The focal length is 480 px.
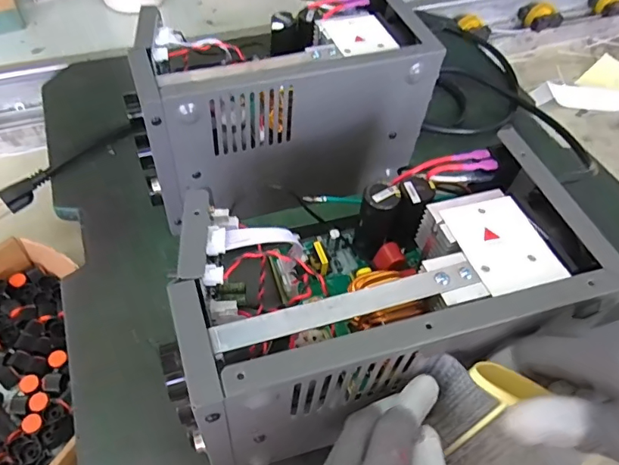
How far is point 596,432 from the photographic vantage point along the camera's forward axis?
0.223 m

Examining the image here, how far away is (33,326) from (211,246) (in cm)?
30.3

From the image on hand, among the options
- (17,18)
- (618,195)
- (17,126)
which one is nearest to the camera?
(618,195)

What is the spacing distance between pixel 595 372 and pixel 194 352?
0.630 feet

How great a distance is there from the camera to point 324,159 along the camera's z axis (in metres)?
0.466

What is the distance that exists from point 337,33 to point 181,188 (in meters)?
0.198

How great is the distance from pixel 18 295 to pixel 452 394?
17.42 inches

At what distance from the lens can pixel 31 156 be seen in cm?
65.2

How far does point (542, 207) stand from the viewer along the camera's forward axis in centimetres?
31.7

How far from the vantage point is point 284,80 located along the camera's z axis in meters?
0.382

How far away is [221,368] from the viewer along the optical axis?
0.226 metres

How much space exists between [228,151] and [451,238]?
20.5cm

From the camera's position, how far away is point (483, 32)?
0.841m

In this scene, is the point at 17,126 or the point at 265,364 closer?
the point at 265,364

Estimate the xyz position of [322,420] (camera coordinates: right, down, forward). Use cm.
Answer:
(0.9, 12.8, 32.2)

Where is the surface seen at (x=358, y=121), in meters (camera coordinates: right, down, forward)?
(0.044, -0.100, 0.448)

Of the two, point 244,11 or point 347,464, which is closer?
point 347,464

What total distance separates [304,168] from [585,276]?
257 millimetres

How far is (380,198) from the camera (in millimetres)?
325

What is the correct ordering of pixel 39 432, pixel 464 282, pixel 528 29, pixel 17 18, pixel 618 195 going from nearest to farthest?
pixel 464 282
pixel 39 432
pixel 618 195
pixel 17 18
pixel 528 29

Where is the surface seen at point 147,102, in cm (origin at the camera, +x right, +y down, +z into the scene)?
(-11.9, -9.4, 34.9)

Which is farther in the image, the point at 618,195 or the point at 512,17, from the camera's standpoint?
the point at 512,17

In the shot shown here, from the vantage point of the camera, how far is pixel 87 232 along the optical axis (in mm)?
462
